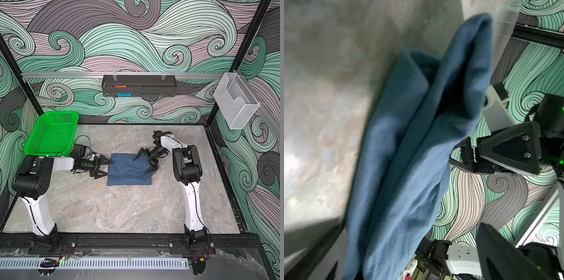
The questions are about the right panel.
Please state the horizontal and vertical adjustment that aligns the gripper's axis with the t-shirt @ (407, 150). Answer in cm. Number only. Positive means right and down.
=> (-0.2, -4.6)
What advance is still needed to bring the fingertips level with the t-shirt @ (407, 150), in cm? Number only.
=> 1.1
